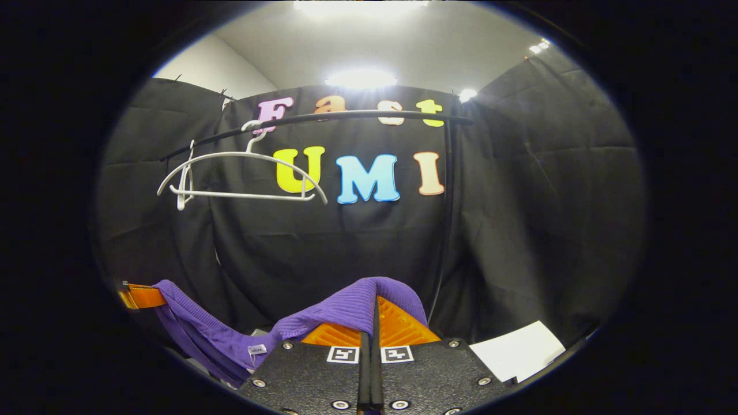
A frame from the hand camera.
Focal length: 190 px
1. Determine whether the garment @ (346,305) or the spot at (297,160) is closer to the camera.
garment @ (346,305)
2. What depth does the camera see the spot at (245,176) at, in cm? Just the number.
92.8
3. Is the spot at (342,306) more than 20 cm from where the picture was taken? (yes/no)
no
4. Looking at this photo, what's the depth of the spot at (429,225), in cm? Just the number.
110.3
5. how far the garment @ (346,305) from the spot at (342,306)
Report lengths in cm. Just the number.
0.3
